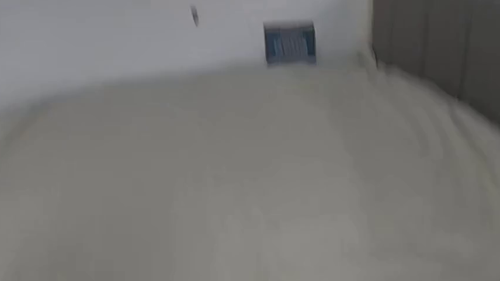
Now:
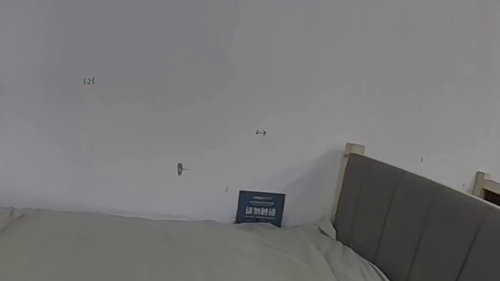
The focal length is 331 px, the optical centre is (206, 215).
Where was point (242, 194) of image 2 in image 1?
[267, 28]
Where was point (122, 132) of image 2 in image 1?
out of view
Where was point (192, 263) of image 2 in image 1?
[224, 99]
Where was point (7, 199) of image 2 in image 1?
[25, 97]
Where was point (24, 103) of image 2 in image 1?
out of view
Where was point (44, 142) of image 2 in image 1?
[46, 29]
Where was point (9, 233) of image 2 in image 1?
[30, 122]
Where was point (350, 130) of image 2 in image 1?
out of view
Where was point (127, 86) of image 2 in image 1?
out of view
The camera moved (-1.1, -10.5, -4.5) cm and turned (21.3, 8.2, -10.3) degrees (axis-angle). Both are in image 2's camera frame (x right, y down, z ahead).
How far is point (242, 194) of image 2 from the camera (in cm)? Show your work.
Same point in image 1: (267, 28)
Lens distortion: too large to triangulate
Depth by eye ≈ 120.9 cm
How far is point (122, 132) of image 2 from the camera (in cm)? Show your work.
Same point in image 1: out of view, so can't triangulate
Depth by eye ≈ 109.6 cm
